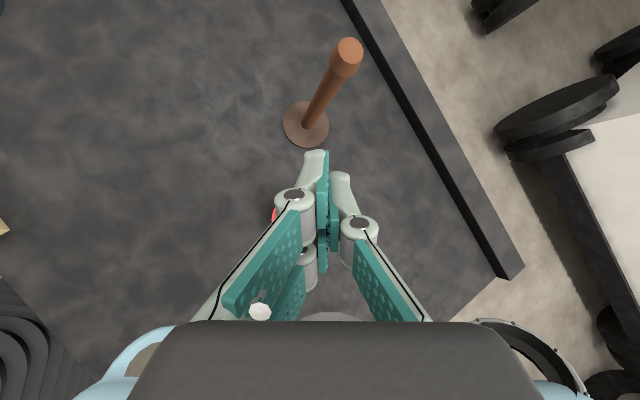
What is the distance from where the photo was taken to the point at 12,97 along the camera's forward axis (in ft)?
1.092

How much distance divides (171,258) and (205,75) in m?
0.290

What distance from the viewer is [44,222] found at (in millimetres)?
339

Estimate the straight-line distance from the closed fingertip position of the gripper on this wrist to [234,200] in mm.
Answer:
302

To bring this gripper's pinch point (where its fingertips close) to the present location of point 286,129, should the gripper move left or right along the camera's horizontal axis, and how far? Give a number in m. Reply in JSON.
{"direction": "left", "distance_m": 0.060}

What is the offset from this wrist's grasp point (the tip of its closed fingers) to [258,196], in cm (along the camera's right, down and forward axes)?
(-10.6, -0.5, 27.5)

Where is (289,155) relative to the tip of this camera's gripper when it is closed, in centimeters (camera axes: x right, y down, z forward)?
(-5.6, -7.5, 28.8)

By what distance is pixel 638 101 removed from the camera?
1.140 metres

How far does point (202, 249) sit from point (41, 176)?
232mm

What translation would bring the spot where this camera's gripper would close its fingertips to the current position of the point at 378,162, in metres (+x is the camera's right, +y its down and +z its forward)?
(0.105, -0.069, 0.328)

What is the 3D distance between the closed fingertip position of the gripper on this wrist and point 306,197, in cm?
4.5

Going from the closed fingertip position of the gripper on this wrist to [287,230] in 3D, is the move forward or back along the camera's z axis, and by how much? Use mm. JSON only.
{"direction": "back", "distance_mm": 57}

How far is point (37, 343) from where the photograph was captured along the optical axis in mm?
504

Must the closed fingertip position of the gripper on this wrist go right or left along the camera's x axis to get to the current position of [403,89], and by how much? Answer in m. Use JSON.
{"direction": "right", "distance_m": 0.145}

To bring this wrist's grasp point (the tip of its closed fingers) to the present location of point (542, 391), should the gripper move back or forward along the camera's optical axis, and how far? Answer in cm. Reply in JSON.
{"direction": "back", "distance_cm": 9.7}

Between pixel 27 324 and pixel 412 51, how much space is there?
1969 millimetres

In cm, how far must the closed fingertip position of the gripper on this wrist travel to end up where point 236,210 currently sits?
30.1

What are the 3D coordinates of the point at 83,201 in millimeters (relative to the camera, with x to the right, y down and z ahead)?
(-336, 2, 350)

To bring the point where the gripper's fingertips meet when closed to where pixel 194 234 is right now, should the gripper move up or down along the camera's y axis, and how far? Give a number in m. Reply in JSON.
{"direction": "down", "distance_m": 0.054}

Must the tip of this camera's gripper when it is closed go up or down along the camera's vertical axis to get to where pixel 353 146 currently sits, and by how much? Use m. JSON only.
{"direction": "up", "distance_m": 0.097}
